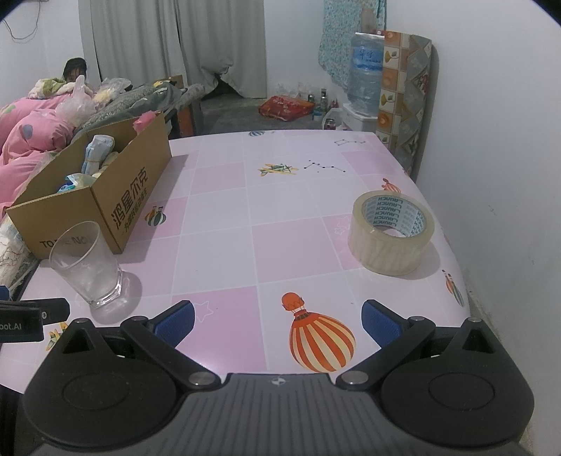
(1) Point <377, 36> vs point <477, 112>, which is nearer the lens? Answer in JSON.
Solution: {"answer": "point <477, 112>"}
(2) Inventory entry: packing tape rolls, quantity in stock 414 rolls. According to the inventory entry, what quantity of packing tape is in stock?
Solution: The inventory entry lists 414 rolls of packing tape in stock.
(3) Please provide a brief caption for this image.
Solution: Robot gripper facing a cluttered table
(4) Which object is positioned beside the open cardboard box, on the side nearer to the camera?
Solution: A clear, tilted plastic or glass cup is next to the cardboard box.
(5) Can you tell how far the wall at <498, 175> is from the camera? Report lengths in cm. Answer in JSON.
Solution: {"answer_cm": 57.3}
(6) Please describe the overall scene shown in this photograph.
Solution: A table with a pale pink and white checked covering, decorated with printed hot-air balloons, stands in a room with light walls and grey curtains. An open cardboard box, a clear cup and a roll of tape rest on it, while the black jaws of a gripper appear in the foreground. Pink fabric lies to the left, and a large blue water bottle stands in the background.
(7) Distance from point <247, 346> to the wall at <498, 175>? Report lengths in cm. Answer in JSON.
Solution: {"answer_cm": 83.4}
